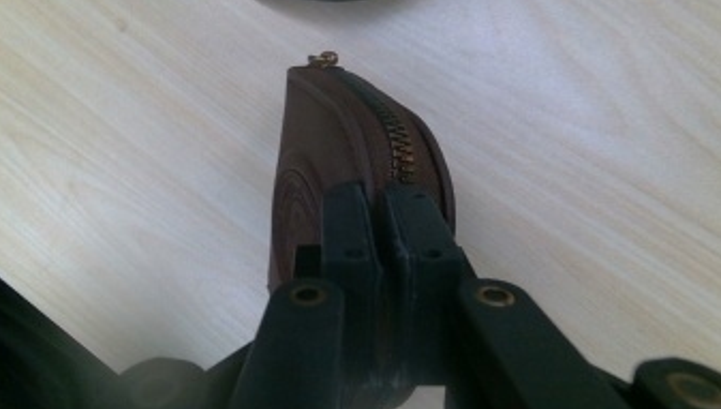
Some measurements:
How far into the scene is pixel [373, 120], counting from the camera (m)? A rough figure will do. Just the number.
0.14

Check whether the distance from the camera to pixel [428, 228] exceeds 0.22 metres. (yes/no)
No

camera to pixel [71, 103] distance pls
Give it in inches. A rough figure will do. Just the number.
8

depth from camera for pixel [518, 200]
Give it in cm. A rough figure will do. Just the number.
20

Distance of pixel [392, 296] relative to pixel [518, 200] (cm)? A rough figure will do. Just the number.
13

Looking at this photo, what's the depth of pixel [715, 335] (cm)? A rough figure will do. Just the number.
20

